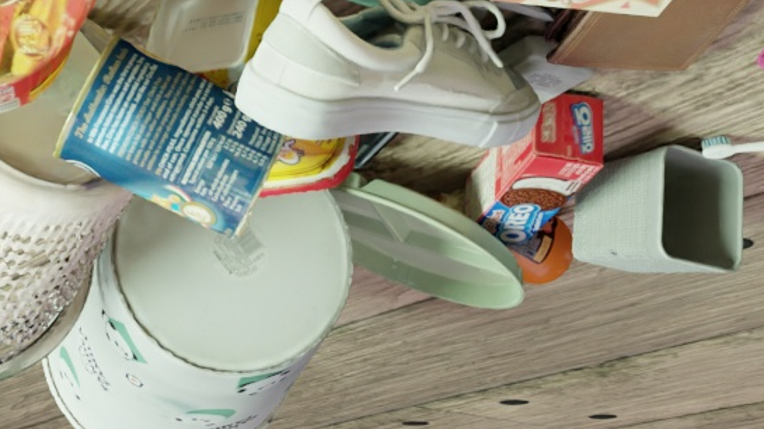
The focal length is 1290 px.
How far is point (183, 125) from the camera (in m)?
0.677
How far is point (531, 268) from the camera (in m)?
1.113
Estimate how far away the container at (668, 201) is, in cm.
104.5
